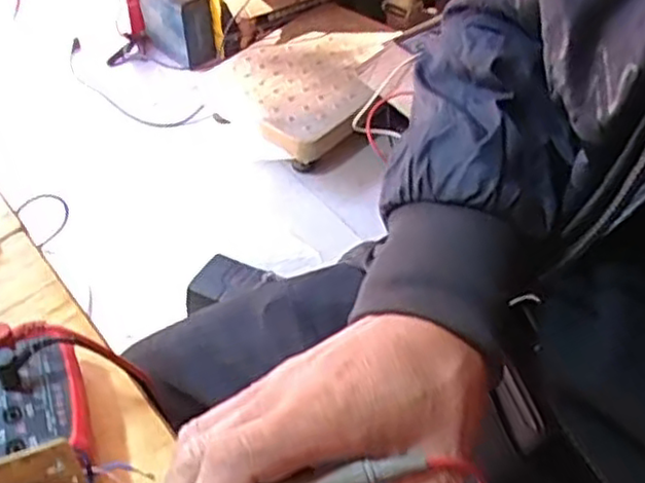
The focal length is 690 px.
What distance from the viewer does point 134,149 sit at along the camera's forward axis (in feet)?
4.649

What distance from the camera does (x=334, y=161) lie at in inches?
52.14

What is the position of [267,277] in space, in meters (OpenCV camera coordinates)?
(-0.085, 0.053, 1.053)

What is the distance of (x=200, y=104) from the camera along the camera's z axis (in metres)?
1.417

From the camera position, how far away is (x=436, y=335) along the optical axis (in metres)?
0.310

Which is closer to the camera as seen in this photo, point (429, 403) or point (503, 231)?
point (429, 403)

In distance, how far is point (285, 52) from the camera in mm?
1408

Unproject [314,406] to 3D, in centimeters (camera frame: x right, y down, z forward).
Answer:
(-0.4, 6.3, 27.4)

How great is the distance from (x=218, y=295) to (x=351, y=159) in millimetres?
438

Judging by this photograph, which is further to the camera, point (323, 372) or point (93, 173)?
point (93, 173)

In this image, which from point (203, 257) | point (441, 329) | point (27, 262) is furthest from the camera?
point (203, 257)

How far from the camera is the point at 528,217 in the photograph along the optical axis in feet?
1.147

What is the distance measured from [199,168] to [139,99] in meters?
0.218

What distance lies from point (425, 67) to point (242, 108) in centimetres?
99.7

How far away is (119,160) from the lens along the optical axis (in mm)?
1413

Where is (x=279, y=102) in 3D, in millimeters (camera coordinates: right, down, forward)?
(-83, -264, 1290)

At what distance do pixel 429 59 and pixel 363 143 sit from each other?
913 millimetres

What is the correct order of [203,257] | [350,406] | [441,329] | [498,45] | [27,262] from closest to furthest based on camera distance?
[350,406] → [441,329] → [498,45] → [27,262] → [203,257]

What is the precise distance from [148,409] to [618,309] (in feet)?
0.811

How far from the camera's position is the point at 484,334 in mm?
321

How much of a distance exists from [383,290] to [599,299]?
10.3 centimetres

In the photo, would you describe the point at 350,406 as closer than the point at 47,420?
Yes

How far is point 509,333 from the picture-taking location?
38.5cm
